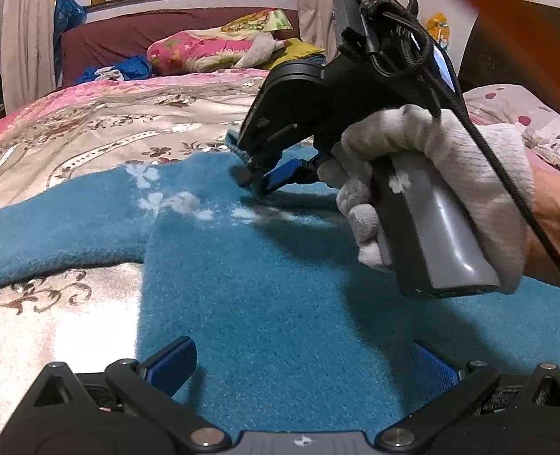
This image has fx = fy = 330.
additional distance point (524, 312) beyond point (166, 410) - 134 mm
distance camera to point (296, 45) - 1693 mm
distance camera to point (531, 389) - 60 mm
